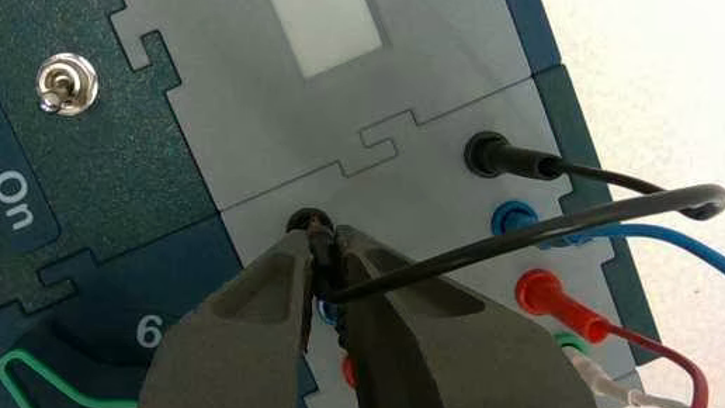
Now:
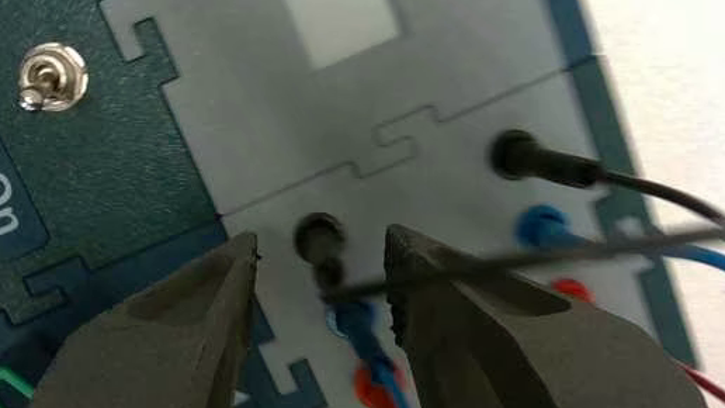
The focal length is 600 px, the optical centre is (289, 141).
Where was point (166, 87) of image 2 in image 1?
[170, 93]
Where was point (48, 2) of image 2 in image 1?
[63, 16]
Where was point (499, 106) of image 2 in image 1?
[472, 109]
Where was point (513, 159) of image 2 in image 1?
[486, 158]
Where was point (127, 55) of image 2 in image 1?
[134, 64]
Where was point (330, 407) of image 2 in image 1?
[321, 391]
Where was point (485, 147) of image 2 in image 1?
[460, 146]
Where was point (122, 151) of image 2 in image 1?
[130, 151]
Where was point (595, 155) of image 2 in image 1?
[558, 151]
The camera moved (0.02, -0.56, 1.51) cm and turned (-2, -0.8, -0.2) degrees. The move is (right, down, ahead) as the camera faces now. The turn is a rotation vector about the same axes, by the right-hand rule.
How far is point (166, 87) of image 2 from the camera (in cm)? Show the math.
In image 1: (170, 93)
Lens distortion: small
With the camera's turn undone = (170, 93) rotated by (2, 0.8, 0.2) degrees = (178, 72)
Shift in y = 72 - 87 = -15 px
Pixels from centre = 72 - 141 = -69 px
Depth = (focal length × move down - pixels from centre × move ahead) / shift = (600 × (-0.56) - (-69) × 1.51) / (-15) = (-336 - (-104.19)) / (-15) = -231.81 / (-15) = 15.5 cm
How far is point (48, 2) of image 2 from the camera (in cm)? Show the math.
In image 1: (63, 16)
Lens distortion: small
With the camera's turn undone = (63, 16) rotated by (2, 0.8, 0.2) degrees = (71, -6)
Shift in x = 71 - 48 = 23 px
Pixels from centre = 71 - 289 = -218 px
Depth = (focal length × move right - pixels from centre × move ahead) / shift = (600 × 0.02 - (-218) × 1.51) / 23 = (12 - (-329.18)) / 23 = 341.18 / 23 = 14.8 cm
